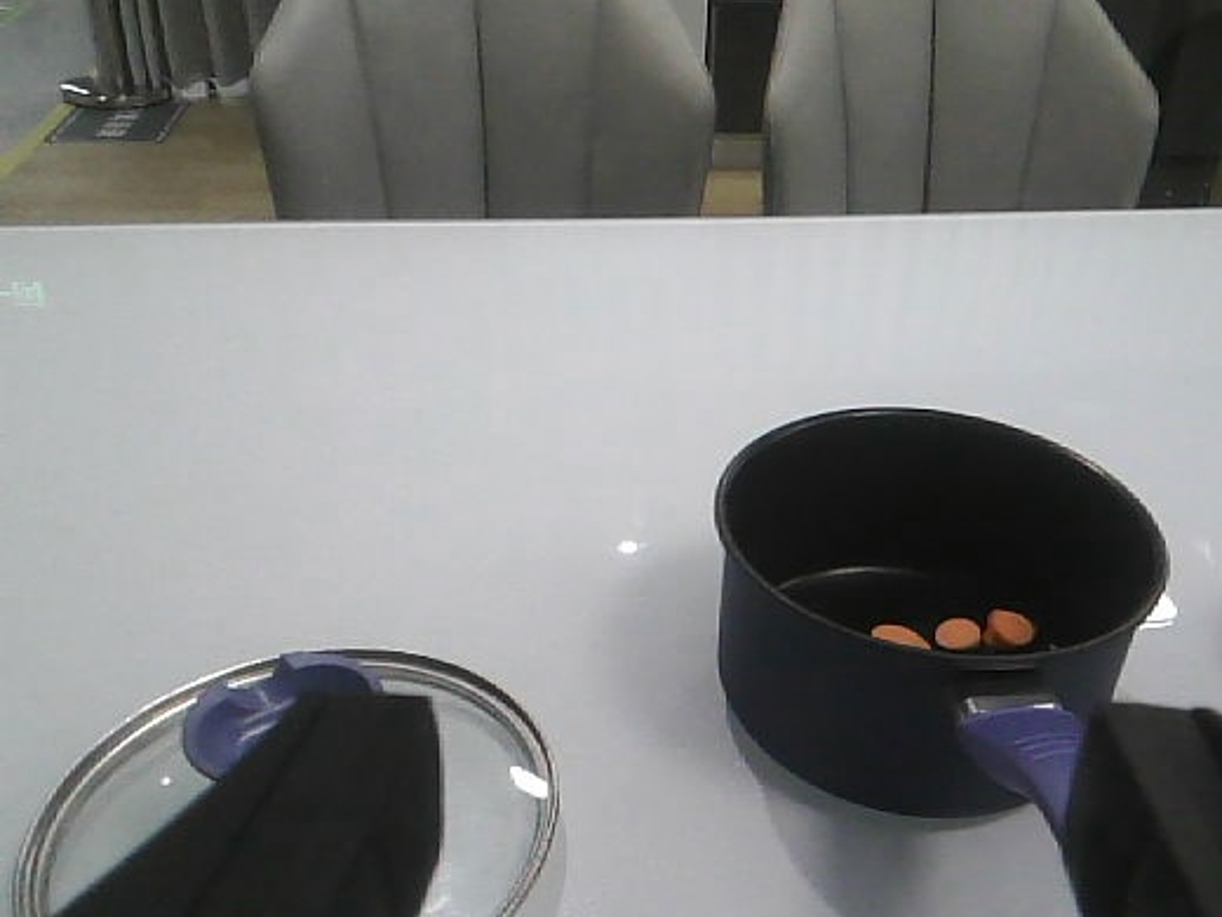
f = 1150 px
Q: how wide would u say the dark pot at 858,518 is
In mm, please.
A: roughly 151 millimeters
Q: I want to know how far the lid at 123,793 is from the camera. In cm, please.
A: roughly 41.4 centimeters
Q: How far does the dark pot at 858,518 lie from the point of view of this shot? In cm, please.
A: roughly 53.3 centimeters
